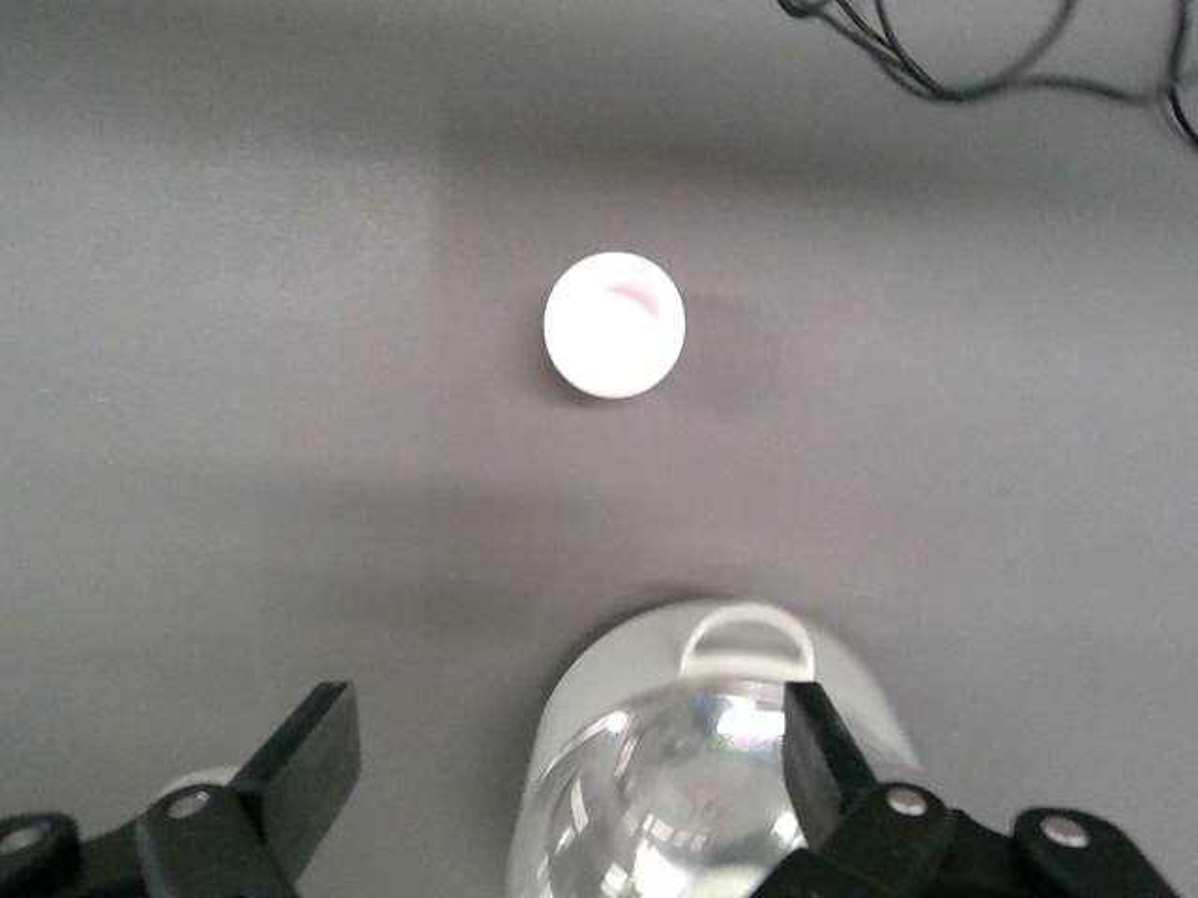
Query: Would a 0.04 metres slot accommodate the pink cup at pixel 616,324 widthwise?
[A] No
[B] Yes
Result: [A] No
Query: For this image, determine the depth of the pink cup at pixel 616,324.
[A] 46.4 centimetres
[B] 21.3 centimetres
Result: [A] 46.4 centimetres
